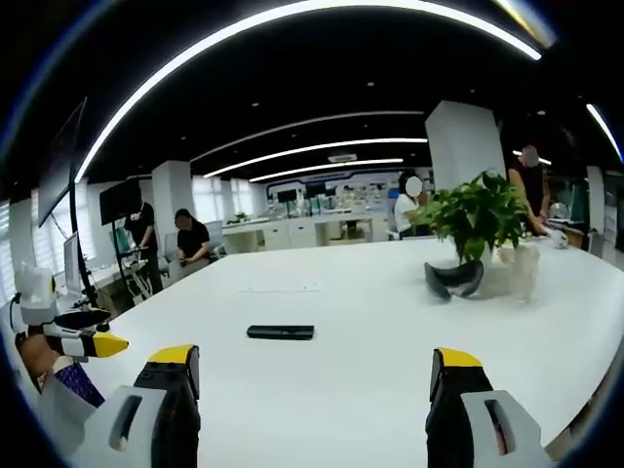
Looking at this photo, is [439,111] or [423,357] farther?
[439,111]

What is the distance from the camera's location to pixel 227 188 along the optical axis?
4.65 m

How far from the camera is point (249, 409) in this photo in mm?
222

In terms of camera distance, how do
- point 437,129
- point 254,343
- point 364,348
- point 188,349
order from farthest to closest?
point 437,129, point 254,343, point 364,348, point 188,349

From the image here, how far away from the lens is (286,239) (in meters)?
2.87

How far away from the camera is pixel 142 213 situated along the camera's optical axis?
178.7cm

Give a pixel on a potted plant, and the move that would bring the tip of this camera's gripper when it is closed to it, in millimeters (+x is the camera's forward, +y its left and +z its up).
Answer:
(475, 219), offset (260, -385, 131)

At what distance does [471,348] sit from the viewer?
0.26 metres

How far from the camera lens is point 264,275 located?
2.670 feet

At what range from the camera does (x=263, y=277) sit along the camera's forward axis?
2.609ft

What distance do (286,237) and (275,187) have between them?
2.39 metres

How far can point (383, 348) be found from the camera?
33.0 centimetres

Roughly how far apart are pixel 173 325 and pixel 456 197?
0.90m

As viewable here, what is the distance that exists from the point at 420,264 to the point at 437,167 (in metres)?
2.88

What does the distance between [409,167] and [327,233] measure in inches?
112.20

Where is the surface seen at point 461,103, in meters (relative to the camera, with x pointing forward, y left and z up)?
(1.691, -2.002, 1.992)

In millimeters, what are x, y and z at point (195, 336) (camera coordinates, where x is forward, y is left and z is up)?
(412, 290, -211)

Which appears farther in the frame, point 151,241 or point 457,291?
point 151,241
